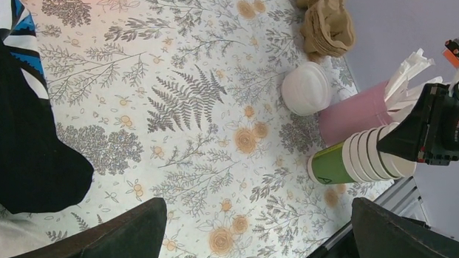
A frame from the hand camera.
the black cloth at (13, 164) left or right of hand:
Left
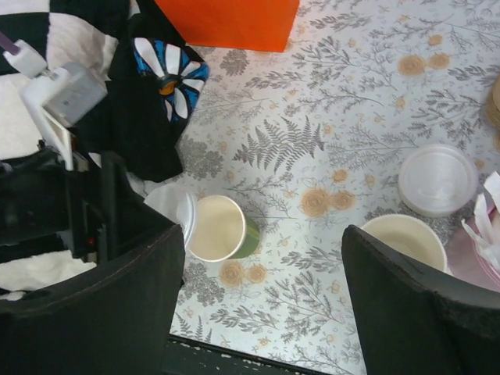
the cup at (225, 238) left or right of hand:
Left
